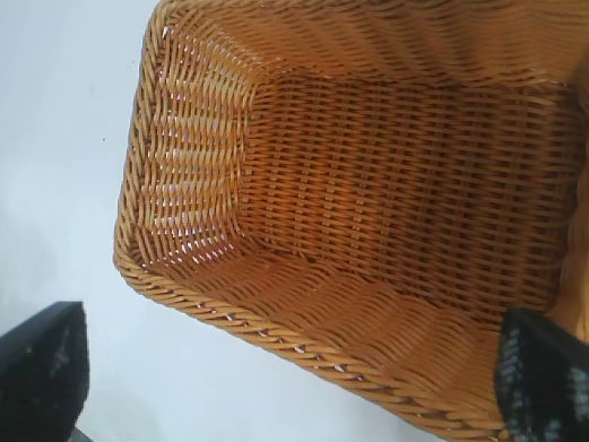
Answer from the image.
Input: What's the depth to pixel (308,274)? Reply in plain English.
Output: The range from the camera to pixel (308,274) is 34.3 centimeters.
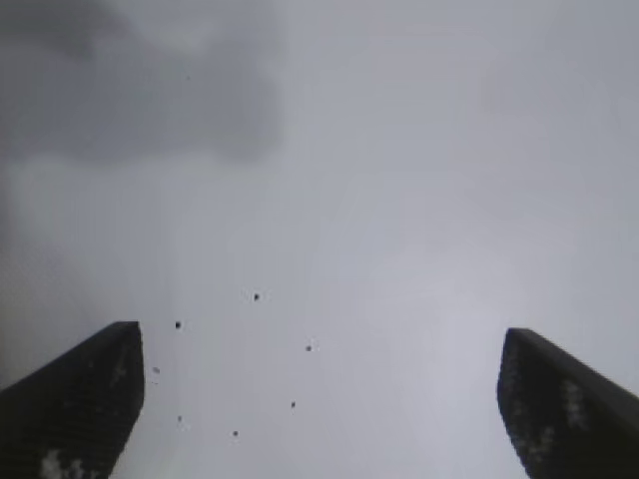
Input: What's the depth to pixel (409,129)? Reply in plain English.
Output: The range from the camera to pixel (409,129) is 27.3 centimeters.
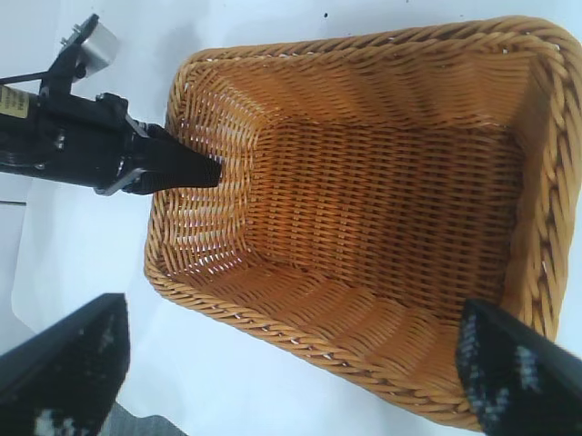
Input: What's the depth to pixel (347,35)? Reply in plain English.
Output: The range from the camera to pixel (347,35) is 35.3 centimeters.
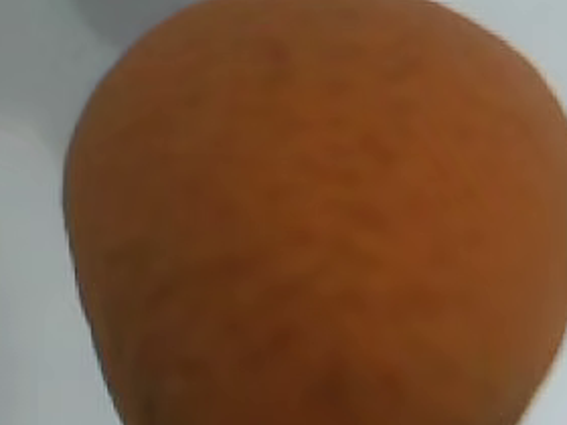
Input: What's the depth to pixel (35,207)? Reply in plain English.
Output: The range from the camera to pixel (35,207) is 25.7 centimeters.
